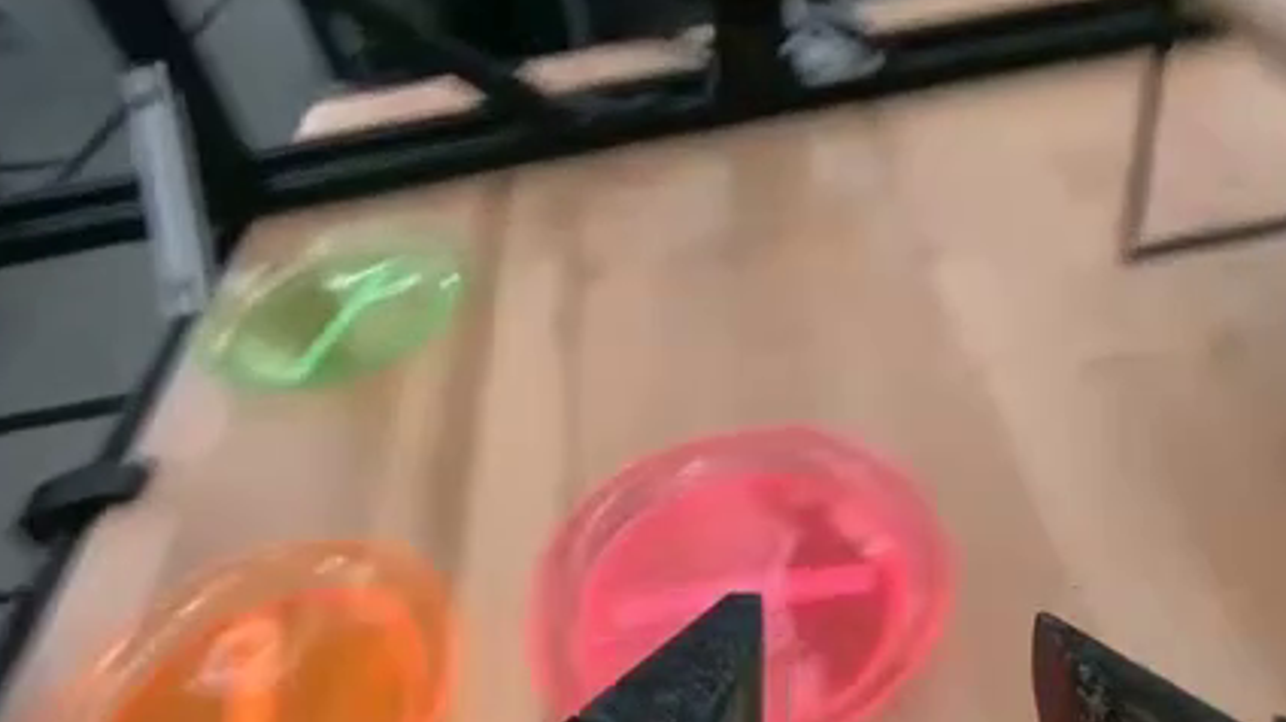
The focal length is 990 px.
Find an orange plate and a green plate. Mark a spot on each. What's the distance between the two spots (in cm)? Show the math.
Orange plate: at (271, 696), depth ≈ 36.3 cm
Green plate: at (323, 317), depth ≈ 55.1 cm
Offset across the image ≈ 18.2 cm
Depth offset = 55.1 − 36.3 = 18.8 cm
Total distance = √(offset across the image² + depth offset²) = √(18.2² + 18.8²) = 26.2 cm
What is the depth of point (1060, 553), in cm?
36.9
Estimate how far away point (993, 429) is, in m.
0.421
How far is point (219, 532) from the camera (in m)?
0.432
